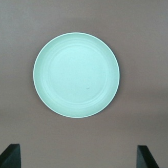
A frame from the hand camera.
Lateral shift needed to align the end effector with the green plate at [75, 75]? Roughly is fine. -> Looks like 3 centimeters left.
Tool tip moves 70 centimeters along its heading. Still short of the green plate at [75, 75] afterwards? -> no
